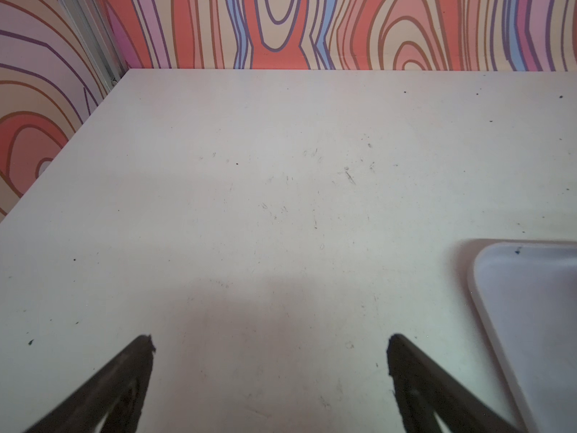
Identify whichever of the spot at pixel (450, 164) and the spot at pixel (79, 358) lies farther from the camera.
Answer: In terms of distance to the camera, between the spot at pixel (450, 164) and the spot at pixel (79, 358) the larger belongs to the spot at pixel (450, 164).
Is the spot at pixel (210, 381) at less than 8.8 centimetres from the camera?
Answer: no
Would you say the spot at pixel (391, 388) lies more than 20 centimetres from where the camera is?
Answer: no
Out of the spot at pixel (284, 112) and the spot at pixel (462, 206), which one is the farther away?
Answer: As for the spot at pixel (284, 112) and the spot at pixel (462, 206), the farther away is the spot at pixel (284, 112).
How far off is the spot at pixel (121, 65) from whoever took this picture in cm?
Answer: Measured from the camera, the spot at pixel (121, 65) is 36.8 centimetres away.
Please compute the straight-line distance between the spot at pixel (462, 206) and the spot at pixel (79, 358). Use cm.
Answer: The spot at pixel (79, 358) lies at a distance from the spot at pixel (462, 206) of about 30.2 centimetres.
